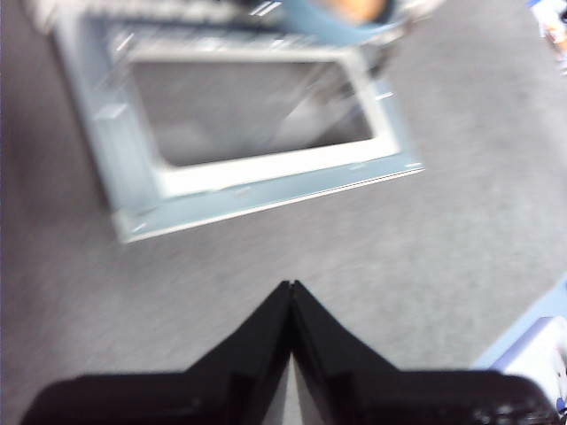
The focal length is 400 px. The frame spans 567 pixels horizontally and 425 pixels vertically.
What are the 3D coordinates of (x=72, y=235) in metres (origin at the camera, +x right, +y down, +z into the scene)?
(-0.144, 0.015, 0.268)

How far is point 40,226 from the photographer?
0.260 meters

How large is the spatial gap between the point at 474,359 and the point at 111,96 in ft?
1.426

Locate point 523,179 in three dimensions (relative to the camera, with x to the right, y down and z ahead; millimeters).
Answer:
(345, -50, 599)

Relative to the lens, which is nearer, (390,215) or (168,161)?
(168,161)

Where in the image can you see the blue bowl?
[330,19]

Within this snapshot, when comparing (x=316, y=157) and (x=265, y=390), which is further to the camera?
(x=316, y=157)

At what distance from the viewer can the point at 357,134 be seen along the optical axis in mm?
439

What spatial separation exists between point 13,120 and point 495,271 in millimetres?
518

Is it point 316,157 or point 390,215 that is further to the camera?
point 390,215

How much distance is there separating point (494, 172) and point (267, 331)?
558mm

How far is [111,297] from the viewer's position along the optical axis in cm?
27.0

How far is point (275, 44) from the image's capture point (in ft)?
1.158

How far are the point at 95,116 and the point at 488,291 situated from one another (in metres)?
0.457

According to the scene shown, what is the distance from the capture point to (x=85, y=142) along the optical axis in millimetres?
288

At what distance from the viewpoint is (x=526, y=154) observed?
625 millimetres

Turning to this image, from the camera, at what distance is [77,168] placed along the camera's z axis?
0.919 ft

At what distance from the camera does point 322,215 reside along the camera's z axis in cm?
38.3
